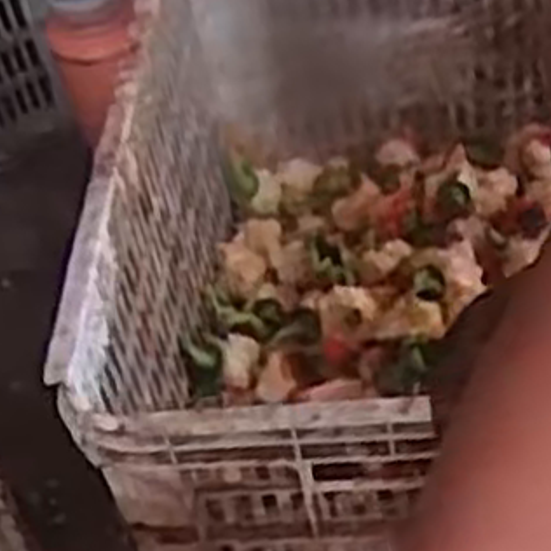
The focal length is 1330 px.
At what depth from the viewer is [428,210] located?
104.4cm

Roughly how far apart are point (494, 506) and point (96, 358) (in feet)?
1.44

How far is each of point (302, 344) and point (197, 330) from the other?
0.08m

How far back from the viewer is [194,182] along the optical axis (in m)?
1.00

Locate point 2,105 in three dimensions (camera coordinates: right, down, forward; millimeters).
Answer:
(-252, -156, 1277)

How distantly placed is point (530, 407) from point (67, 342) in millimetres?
424

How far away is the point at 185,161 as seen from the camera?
3.265ft

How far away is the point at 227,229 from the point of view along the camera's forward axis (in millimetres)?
1098

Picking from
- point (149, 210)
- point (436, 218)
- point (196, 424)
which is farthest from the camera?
point (436, 218)

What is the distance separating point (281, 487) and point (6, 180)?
0.65 m

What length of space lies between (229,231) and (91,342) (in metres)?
0.37

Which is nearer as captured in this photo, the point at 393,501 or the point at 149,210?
the point at 393,501

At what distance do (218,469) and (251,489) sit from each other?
2.9 cm

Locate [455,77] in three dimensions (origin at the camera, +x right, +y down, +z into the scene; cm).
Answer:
(15.4, -16.8, 114.0)

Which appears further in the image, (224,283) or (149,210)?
(224,283)

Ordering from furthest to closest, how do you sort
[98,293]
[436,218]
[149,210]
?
[436,218]
[149,210]
[98,293]

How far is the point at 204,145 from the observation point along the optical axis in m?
1.05

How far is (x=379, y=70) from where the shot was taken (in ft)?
3.70

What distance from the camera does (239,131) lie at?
1110mm

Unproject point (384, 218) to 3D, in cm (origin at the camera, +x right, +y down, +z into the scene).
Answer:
(8.4, -4.3, 102.7)

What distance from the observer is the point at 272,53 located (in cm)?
111.7

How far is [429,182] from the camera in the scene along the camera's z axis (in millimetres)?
1056
